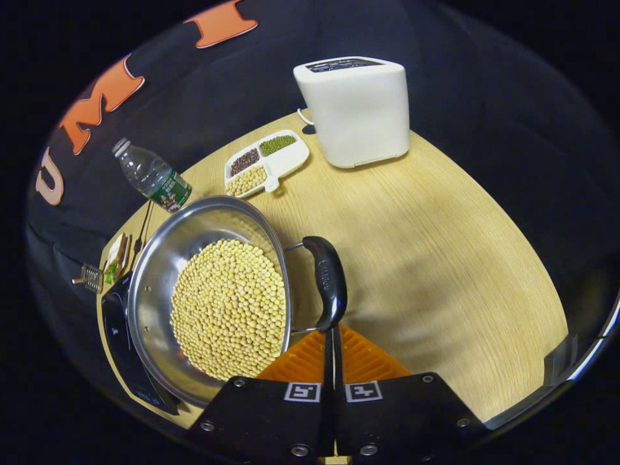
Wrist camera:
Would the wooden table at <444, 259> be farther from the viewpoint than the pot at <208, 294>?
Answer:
no
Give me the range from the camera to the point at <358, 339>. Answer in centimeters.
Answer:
The point at <358, 339> has a depth from the camera of 10.9 cm.
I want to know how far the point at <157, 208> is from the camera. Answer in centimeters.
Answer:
In this image, the depth of the point at <157, 208> is roughly 42.8 cm.
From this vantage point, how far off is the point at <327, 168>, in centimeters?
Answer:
Along the camera's viewing axis, the point at <327, 168> is 28.1 cm out.
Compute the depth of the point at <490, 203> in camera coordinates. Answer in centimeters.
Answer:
Seen from the camera, the point at <490, 203> lies at a depth of 17.1 cm.
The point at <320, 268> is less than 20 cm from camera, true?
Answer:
yes
